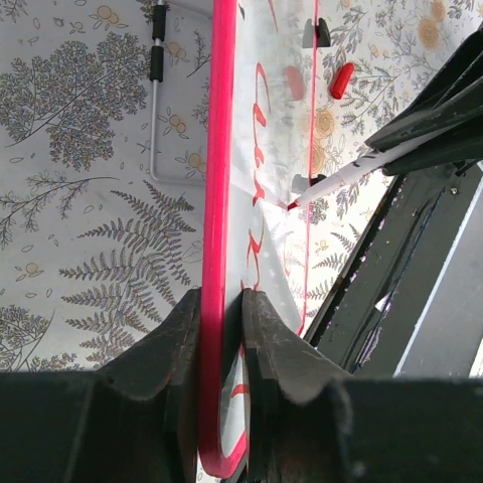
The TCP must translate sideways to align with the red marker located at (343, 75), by 11.5 cm to the right.
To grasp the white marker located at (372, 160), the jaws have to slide right.
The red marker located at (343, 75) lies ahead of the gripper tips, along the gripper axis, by 34.5 cm.
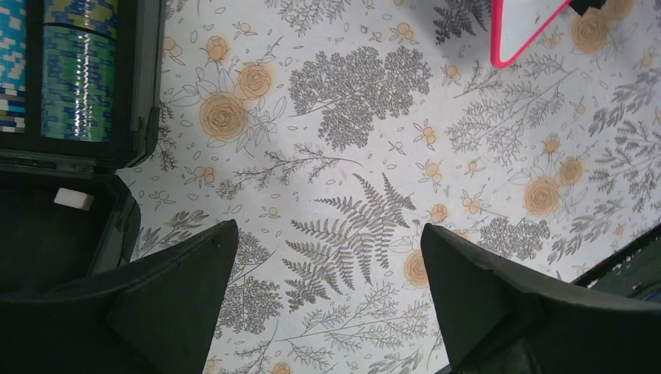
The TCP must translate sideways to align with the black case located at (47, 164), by 18.8 cm to the left.
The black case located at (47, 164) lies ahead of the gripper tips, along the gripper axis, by 7.4 cm.
